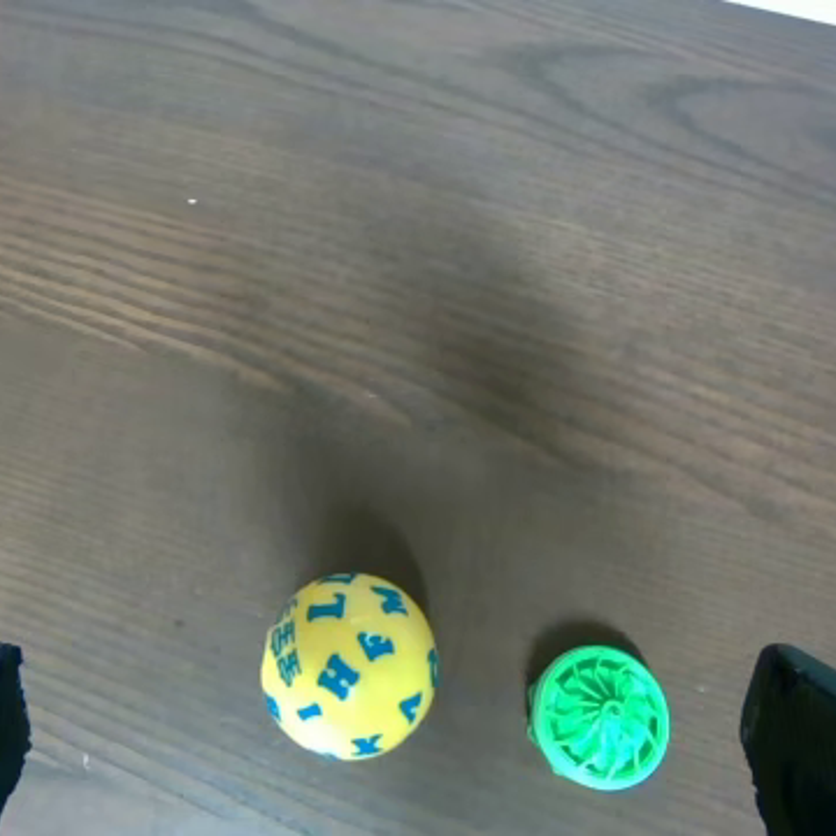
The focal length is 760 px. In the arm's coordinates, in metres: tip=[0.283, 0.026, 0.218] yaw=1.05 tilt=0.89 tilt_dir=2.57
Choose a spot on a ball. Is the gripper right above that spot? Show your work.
Ball: pixel (351, 649)
Spot straight below the gripper: (342, 735)
Error right in the image ~ 0.002 m
Error up in the image ~ 0.027 m
Image right, in the arm's axes = (cos(yaw), sin(yaw)) = (cos(1.05), sin(1.05)) = (0.498, 0.867)
Image up, in the arm's axes = (-sin(yaw), cos(yaw)) = (-0.867, 0.498)
Move = error right * image right + error up * image up = 0.002 * (0.498, 0.867) + 0.027 * (-0.867, 0.498) = (-0.022, 0.015) m
Goal = tip + move = (0.283, 0.026) + (-0.022, 0.015) = (0.261, 0.041) m
Length of the move = sqrt((-0.022)**2 + 0.015**2) = 0.027 m
Lined up (within 0.02 m)? 0.027 >= 0.02, so no
